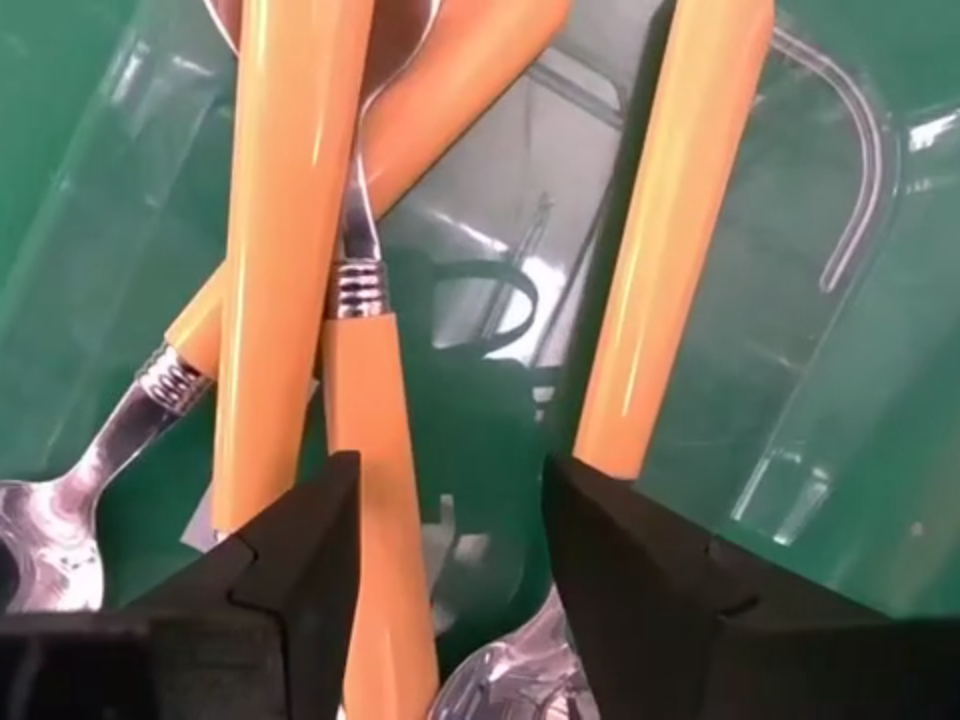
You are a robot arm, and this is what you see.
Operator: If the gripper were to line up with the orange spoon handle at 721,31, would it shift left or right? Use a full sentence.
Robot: To bring the tool in line with the orange spoon handle at 721,31, nudge it right.
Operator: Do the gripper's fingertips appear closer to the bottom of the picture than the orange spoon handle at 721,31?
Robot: Yes.
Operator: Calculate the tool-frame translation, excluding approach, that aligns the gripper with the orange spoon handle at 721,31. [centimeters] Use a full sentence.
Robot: The sideways and vertical offset from the gripper's axis to the orange spoon handle at 721,31 is 4.3 cm to the right and 7.1 cm up.
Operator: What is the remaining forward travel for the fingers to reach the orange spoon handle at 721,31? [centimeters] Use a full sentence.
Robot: Along where the gripper points, the separation between its tips and the orange spoon handle at 721,31 is 2.1 cm.
